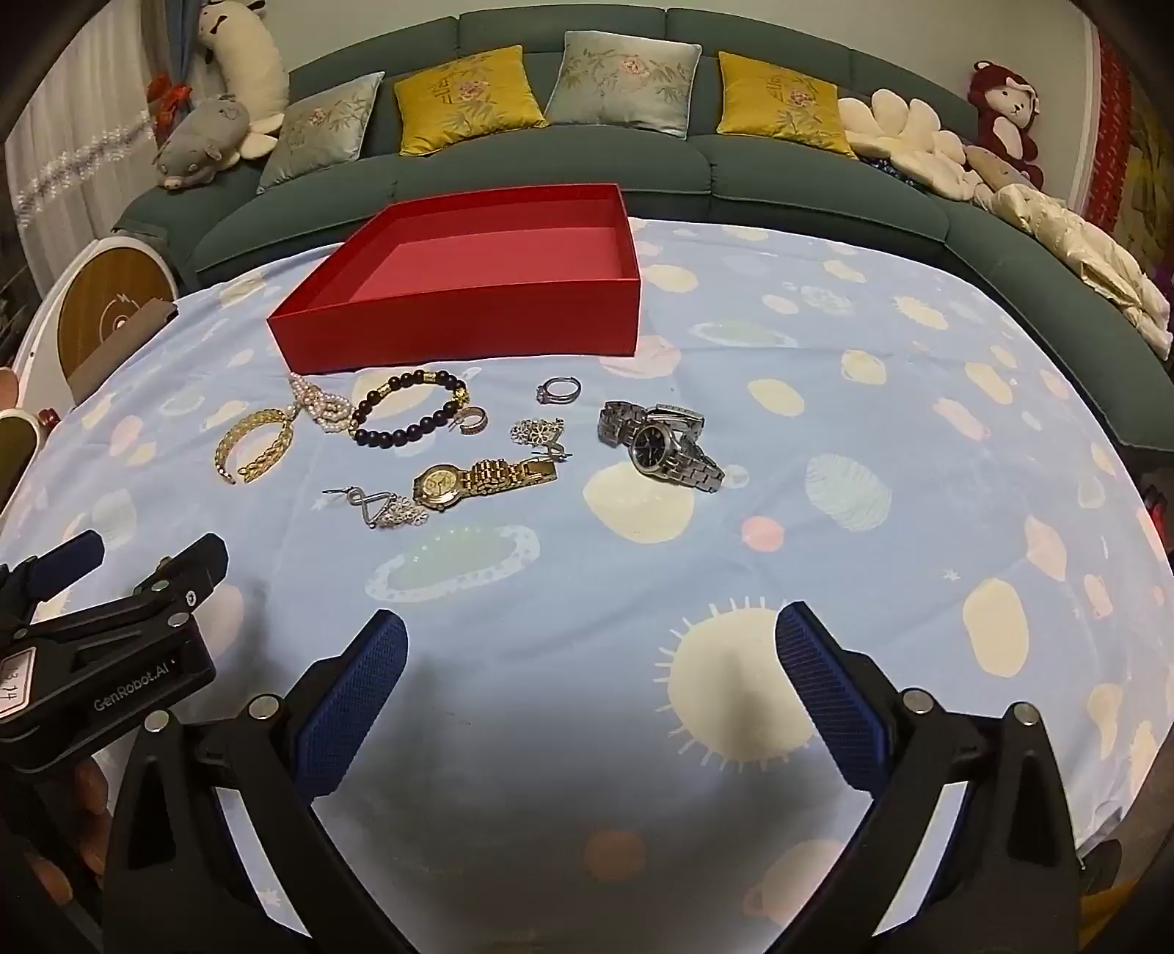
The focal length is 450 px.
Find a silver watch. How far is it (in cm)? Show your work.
Location: (660, 445)
Edge pixels: (596, 428), (705, 452)
Apparent span = sqrt((705 - 596)**2 + (452 - 428)**2) = 112 px
True span ~ 5.3 cm
Depth = focal length * true span / apparent span = 450 * 5.3 / 112 = 21.3 cm
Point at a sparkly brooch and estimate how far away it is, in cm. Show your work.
Location: (538, 434)
Edge pixels: (511, 439), (558, 439)
Apparent span = 558 - 511 = 47 px
True span ~ 2.3 cm
Depth = focal length * true span / apparent span = 450 * 2.3 / 47 = 22.0 cm
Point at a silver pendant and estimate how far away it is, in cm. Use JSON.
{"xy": [381, 509], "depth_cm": 19.3}
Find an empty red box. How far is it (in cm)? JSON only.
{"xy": [470, 330], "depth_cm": 24.6}
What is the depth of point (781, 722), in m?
0.13
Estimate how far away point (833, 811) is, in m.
0.10
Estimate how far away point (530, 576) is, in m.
0.17
